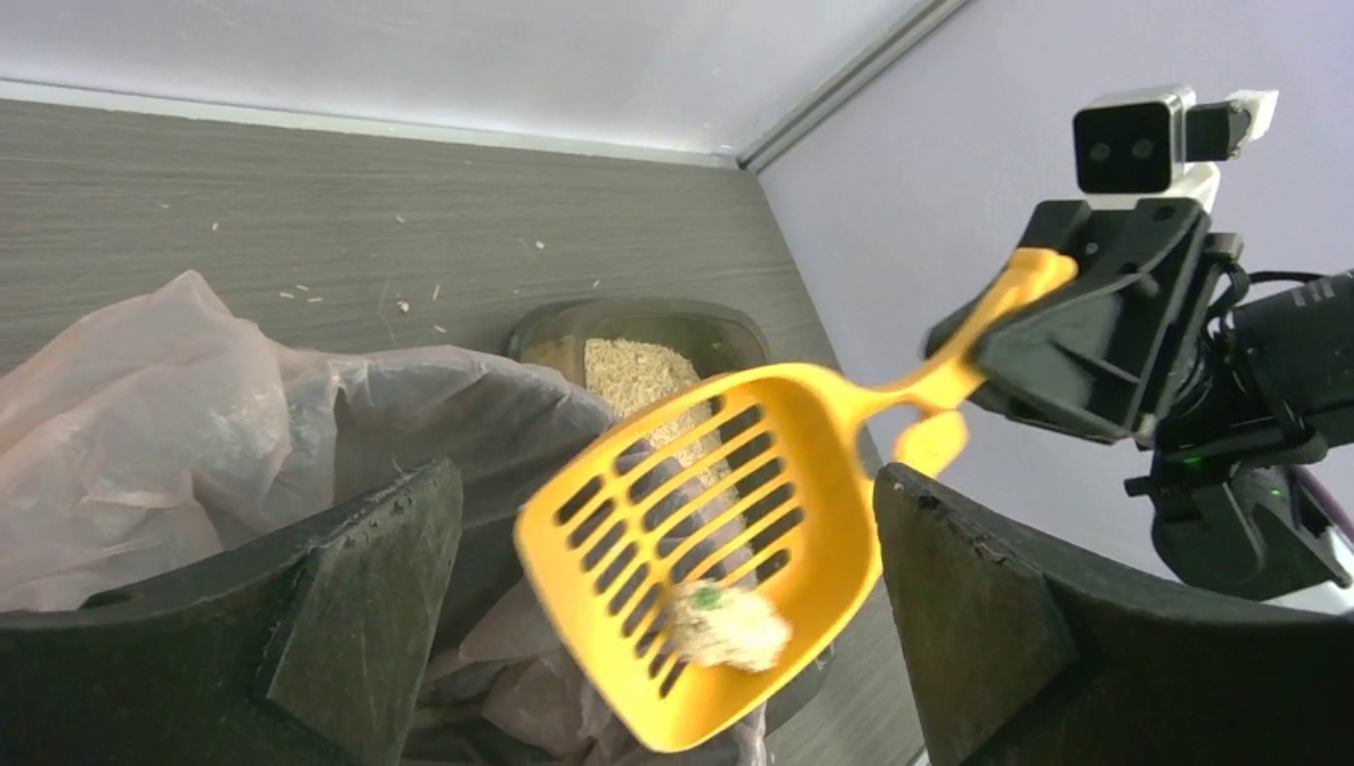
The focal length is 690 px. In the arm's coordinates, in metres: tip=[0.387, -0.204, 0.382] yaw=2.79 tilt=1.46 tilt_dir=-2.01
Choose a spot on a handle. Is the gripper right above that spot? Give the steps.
Handle: pixel (942, 383)
Going straight down, the gripper lands at: (552, 531)
Error right in the image ~ 0.114 m
Error up in the image ~ 0.062 m
Image right, in the arm's axes = (cos(yaw), sin(yaw)) = (cos(2.79), sin(2.79)) = (-0.939, 0.344)
Image up, in the arm's axes = (-sin(yaw), cos(yaw)) = (-0.344, -0.939)
Move = error right * image right + error up * image up = 0.114 * (-0.939, 0.344) + 0.062 * (-0.344, -0.939) = (-0.128, -0.019) m
Goal = tip + move = (0.387, -0.204) + (-0.128, -0.019) = (0.259, -0.223) m
Distance to move = sqrt((-0.128)**2 + (-0.019)**2) = 0.129 m
Lined up (within 0.02 m)? 0.129 >= 0.02, so no
